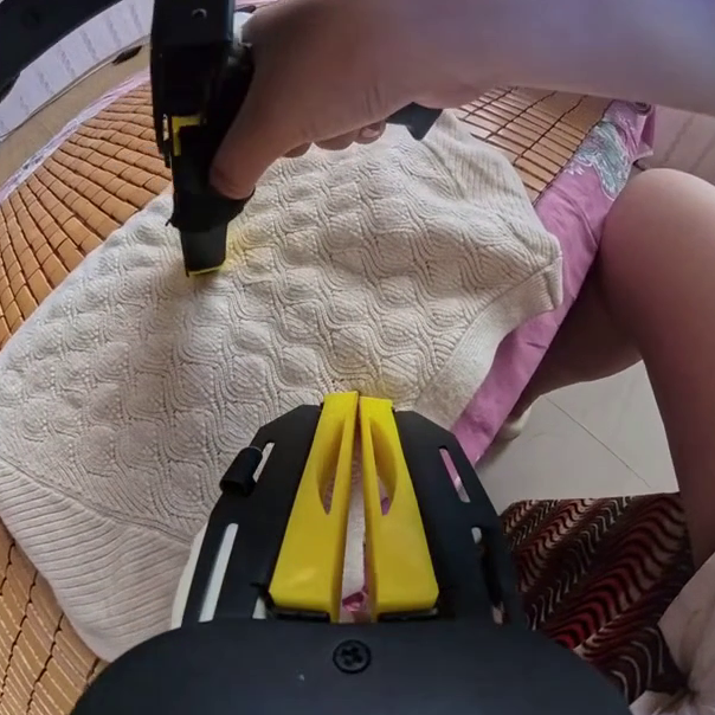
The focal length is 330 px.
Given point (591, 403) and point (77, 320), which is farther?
point (591, 403)

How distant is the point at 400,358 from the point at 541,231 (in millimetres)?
163

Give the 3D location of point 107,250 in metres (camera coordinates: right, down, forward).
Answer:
(-0.185, -0.084, 0.202)

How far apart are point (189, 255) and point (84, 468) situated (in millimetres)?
145

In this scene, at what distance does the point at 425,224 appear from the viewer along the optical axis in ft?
0.704

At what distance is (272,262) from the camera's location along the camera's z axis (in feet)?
0.699

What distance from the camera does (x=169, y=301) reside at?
19.5cm

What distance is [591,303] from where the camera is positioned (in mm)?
321

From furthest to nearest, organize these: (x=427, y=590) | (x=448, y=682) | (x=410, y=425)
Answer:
1. (x=410, y=425)
2. (x=427, y=590)
3. (x=448, y=682)

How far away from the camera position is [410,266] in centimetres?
21.8

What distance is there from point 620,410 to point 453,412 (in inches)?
33.58

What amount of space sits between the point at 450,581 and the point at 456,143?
11.77 inches

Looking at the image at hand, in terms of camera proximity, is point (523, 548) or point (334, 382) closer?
point (334, 382)

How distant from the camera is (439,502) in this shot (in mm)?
76

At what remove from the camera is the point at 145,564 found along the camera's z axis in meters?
0.146

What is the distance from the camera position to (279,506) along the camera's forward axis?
0.246 feet

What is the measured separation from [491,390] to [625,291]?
19.9cm

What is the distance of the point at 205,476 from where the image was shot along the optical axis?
0.561ft

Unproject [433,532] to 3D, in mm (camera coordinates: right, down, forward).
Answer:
(18, 40, 69)

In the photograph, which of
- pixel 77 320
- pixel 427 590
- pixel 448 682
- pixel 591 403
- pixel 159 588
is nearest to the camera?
pixel 448 682

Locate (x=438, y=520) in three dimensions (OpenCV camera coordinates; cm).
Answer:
(1.9, 3.8, 7.2)

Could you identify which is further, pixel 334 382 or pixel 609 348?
pixel 609 348

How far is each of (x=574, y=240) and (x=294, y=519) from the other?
0.339 metres
